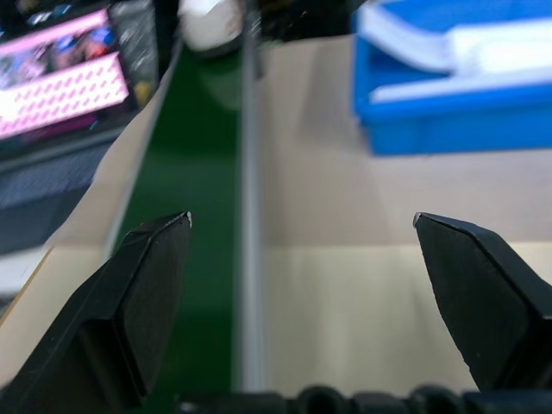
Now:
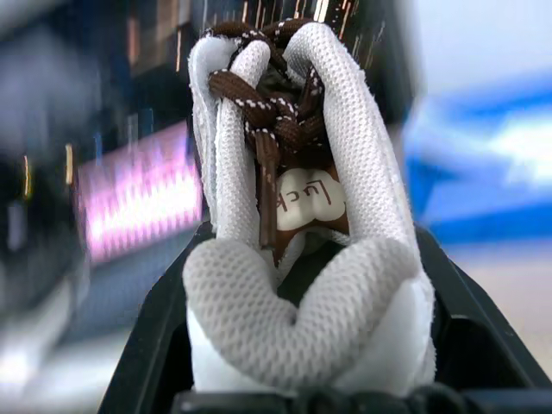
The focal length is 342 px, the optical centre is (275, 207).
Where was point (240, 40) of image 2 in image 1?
moved
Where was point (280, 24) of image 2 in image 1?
moved
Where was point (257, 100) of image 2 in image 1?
moved
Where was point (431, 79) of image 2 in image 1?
out of view
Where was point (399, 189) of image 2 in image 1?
moved
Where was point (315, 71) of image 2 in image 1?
out of view
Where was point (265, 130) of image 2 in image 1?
moved
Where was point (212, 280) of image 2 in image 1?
out of view
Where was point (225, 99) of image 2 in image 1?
out of view
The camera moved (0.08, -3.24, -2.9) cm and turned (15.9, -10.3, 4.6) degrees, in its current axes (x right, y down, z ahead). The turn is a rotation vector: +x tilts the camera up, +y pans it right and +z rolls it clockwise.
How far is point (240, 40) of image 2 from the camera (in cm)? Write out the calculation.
In image 1: it moved, so can't triangulate
Estimated depth ≈ 8.7 cm
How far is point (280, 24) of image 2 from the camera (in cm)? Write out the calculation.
In image 1: it moved, so can't triangulate
Estimated depth ≈ 8.8 cm
